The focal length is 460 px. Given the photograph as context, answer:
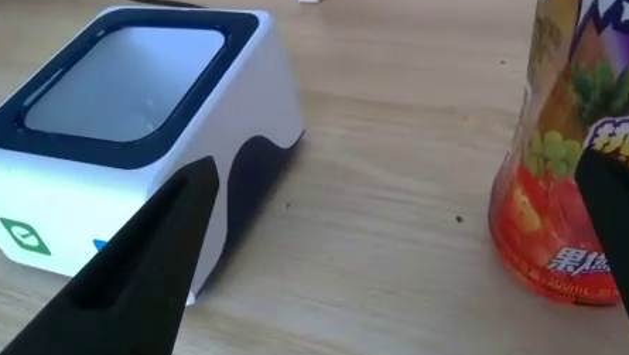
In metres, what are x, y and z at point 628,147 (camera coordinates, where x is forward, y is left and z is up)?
(0.103, -0.075, 0.007)

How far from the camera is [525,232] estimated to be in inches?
5.69

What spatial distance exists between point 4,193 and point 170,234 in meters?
0.109

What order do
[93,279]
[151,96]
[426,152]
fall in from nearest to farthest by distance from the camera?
[93,279]
[151,96]
[426,152]

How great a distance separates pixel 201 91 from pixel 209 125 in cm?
1.5

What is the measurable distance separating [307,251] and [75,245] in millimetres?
84

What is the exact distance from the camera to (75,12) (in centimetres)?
42.8

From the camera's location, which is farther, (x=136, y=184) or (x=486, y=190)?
(x=486, y=190)

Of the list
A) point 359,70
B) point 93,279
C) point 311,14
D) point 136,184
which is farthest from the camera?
point 311,14

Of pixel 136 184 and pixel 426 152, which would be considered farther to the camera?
pixel 426 152

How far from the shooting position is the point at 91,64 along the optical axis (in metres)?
0.207

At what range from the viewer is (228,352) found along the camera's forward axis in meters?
0.166

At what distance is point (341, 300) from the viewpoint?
17.2 centimetres

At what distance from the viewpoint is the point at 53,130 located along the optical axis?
18.1 cm

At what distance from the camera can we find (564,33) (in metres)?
0.101

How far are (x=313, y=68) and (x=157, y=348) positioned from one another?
0.774 ft

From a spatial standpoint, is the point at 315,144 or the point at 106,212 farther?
the point at 315,144

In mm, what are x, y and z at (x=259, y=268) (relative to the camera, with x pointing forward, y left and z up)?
(190, 22, -37)

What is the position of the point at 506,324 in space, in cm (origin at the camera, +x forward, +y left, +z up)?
(15.2, -6.6, -5.1)

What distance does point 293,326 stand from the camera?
0.553 ft

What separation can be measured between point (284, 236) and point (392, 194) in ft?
0.166

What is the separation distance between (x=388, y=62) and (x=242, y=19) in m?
0.113

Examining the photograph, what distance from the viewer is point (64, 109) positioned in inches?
7.43
